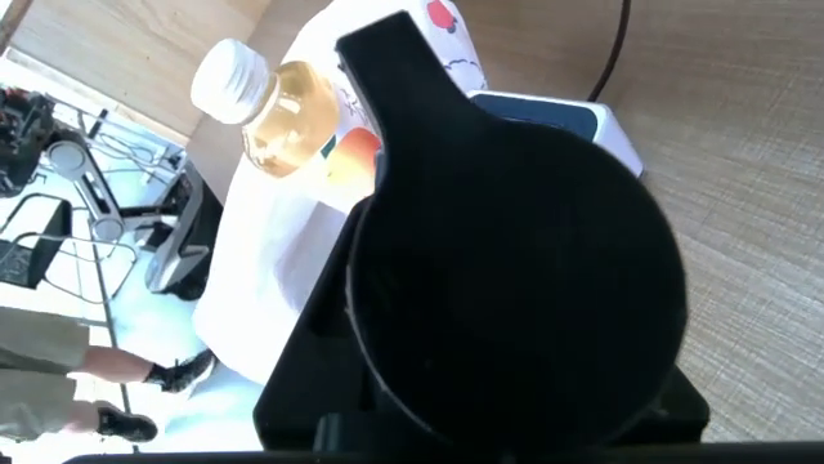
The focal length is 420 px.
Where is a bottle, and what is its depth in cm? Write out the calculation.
Pixel: (307, 143)
Endpoints: (256, 165), (324, 77)
Size in pixels = sqrt((324 - 256)^2 + (165 - 77)^2) = 111 px
Physical size ≈ 6.3 cm
Distance from the camera = focal length * physical size / size in pixels = 420 * 6.3 / 111 = 23.8 cm
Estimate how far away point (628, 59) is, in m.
0.292
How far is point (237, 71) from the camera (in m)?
0.206
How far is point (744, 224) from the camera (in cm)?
21.9
